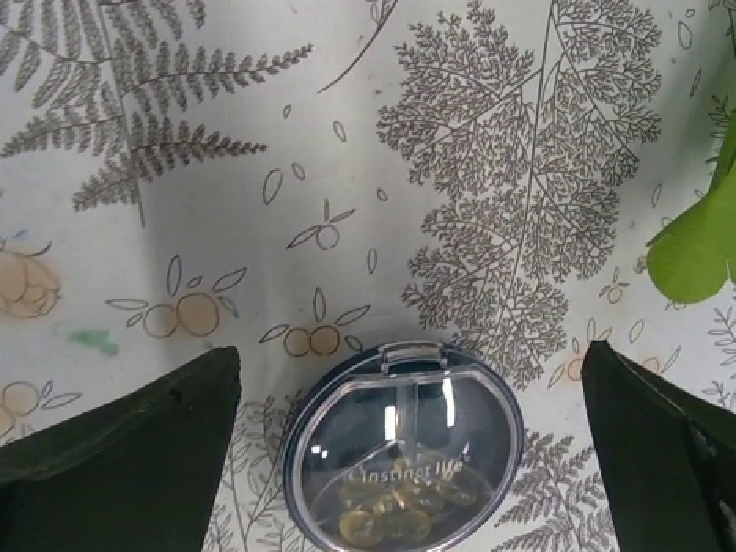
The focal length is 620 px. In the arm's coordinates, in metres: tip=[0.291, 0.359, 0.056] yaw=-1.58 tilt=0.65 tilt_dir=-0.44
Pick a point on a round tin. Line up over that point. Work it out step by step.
Round tin: pixel (401, 453)
Going straight down, the gripper lands at: (373, 309)
Error right in the image ≈ 0.004 m
Error up in the image ≈ -0.041 m
Image right, in the arm's axes = (cos(yaw), sin(yaw)) = (cos(-1.58), sin(-1.58)) = (-0.009, -1.000)
Image up, in the arm's axes = (-sin(yaw), cos(yaw)) = (1.000, -0.009)
Move = error right × image right + error up × image up = 0.004 × (-0.009, -1.000) + (-0.041) × (1.000, -0.009) = (-0.041, -0.004) m
Goal = tip + move = (0.291, 0.359) + (-0.041, -0.004) = (0.250, 0.355) m
Length of the move = √((-0.041)² + (-0.004)²) = 0.041 m
Already lined up (within 0.02 m)? 0.041 ≥ 0.02, so no
